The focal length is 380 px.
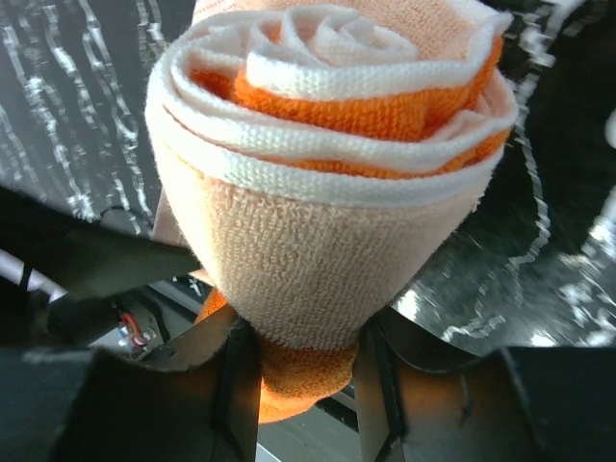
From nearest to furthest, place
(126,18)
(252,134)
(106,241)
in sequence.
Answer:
1. (252,134)
2. (106,241)
3. (126,18)

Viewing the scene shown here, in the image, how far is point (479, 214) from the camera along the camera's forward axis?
13.9cm

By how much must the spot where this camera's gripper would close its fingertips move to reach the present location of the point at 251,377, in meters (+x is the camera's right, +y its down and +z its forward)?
(-0.015, 0.020, -0.045)

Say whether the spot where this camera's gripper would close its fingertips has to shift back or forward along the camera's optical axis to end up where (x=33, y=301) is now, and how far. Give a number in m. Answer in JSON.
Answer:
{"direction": "forward", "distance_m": 0.035}

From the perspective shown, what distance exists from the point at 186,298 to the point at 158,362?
0.287m

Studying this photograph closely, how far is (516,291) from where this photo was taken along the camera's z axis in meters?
0.143

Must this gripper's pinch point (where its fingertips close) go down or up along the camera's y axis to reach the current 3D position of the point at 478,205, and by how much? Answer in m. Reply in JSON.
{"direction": "up", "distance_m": 0.030}

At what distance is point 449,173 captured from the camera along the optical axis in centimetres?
7.0

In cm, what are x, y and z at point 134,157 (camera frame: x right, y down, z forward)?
(-13.2, -5.8, 27.9)

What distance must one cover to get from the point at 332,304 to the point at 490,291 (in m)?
0.090

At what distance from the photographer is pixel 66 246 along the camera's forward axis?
6.88 inches

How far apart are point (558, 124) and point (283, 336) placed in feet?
0.335

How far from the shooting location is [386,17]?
90mm

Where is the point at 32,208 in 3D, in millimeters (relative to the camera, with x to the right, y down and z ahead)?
(-124, -12, 165)

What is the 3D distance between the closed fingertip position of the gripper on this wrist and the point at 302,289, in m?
0.066

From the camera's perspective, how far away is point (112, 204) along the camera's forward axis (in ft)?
1.127

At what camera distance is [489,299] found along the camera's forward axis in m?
0.152

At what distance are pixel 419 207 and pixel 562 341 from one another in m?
0.112

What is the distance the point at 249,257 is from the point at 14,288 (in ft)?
0.528

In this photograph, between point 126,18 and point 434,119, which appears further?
point 126,18

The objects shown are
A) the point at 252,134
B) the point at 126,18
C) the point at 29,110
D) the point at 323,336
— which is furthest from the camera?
the point at 29,110

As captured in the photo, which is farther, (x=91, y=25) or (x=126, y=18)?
(x=91, y=25)

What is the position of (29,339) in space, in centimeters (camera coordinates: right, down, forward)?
(-12.9, 4.8, 17.1)

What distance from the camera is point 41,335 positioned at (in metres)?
0.181

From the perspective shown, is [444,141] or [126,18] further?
[126,18]

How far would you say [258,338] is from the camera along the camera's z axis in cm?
10.6

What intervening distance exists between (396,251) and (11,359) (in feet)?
0.206
